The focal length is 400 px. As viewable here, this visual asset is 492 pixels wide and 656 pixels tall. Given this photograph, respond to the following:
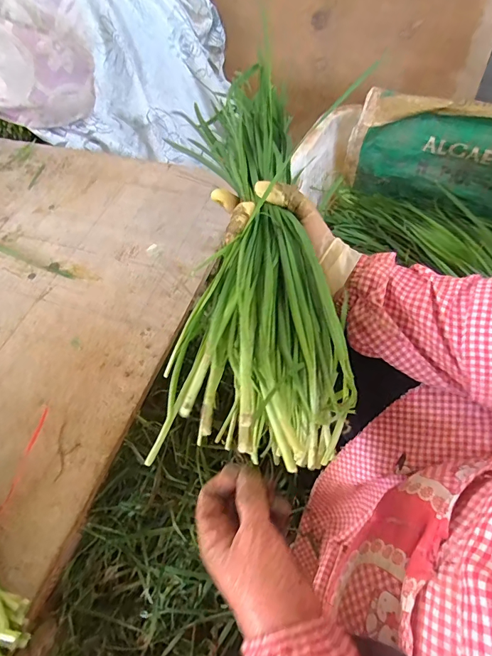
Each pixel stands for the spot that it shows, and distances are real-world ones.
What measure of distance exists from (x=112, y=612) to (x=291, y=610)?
1.719 feet

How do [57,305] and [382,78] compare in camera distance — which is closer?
[57,305]

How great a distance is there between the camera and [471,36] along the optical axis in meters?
0.916

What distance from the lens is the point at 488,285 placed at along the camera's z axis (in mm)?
337

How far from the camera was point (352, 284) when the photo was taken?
37.5cm

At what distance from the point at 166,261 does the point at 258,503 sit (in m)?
0.366

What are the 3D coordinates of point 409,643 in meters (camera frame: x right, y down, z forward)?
(0.093, 0.179, 0.228)

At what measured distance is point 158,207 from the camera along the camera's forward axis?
626 millimetres

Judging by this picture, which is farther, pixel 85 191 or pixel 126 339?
pixel 85 191

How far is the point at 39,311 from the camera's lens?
0.538 metres

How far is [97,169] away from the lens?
688 millimetres

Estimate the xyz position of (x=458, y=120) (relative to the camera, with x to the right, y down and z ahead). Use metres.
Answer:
(0.366, -0.358, 0.692)

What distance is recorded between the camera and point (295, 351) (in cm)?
31.1

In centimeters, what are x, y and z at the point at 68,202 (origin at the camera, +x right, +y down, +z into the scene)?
(-28.9, -20.4, 65.3)

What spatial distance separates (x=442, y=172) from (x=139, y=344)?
649 millimetres

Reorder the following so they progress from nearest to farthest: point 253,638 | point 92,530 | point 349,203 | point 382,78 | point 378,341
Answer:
point 253,638 → point 378,341 → point 92,530 → point 349,203 → point 382,78

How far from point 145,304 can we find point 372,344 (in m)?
0.299

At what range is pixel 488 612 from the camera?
16.0cm

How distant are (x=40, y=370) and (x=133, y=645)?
1.552ft

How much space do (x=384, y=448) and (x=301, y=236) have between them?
21.7cm

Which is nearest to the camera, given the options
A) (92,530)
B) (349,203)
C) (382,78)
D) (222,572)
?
(222,572)

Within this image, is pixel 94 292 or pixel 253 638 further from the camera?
pixel 94 292

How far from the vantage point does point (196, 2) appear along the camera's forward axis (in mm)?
1007
